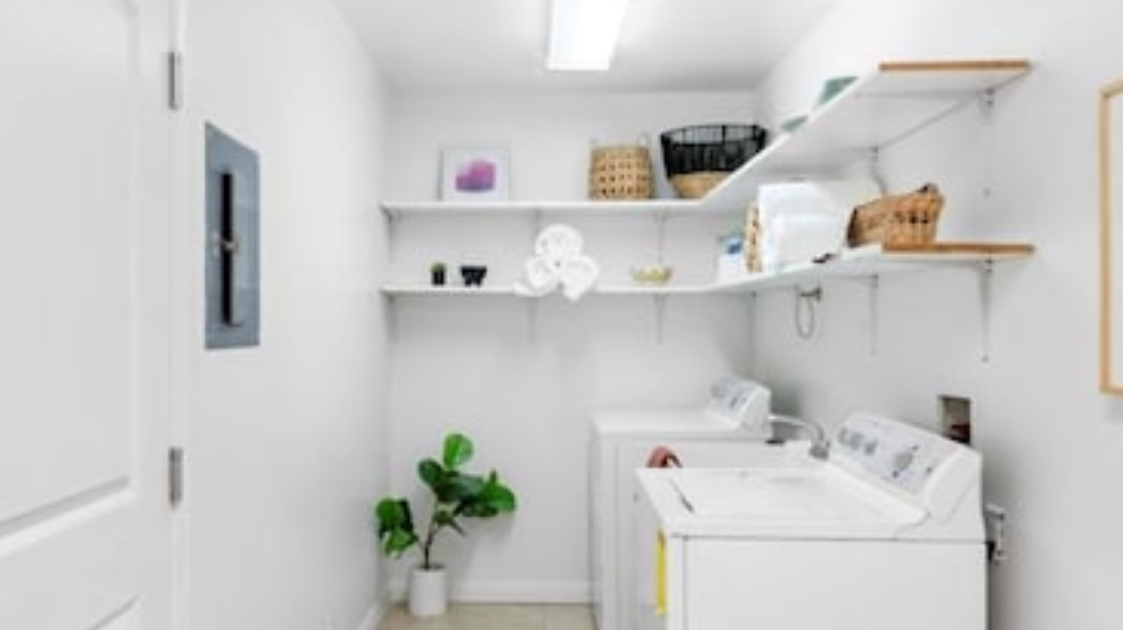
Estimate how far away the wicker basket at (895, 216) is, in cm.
204.3
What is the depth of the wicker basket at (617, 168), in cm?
438.7
